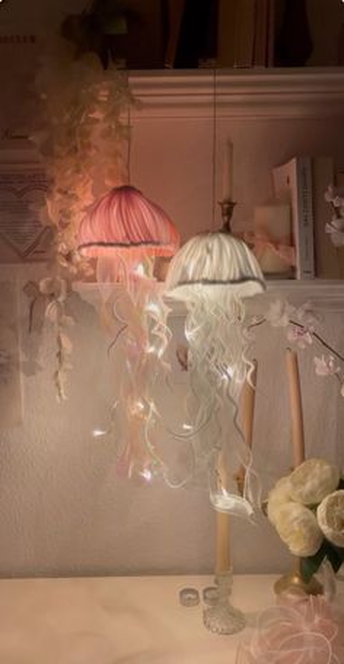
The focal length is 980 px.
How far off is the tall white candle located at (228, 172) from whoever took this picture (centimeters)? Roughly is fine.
approximately 176 centimeters
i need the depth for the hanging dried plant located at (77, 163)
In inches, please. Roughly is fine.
approximately 73 inches
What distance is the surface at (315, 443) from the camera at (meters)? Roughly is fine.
approximately 2.04 meters
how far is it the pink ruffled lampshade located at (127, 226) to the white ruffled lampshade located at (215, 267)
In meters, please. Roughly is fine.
approximately 0.18 meters
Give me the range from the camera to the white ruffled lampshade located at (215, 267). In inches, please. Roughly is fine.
approximately 66 inches
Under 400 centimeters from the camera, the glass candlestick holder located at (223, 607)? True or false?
true
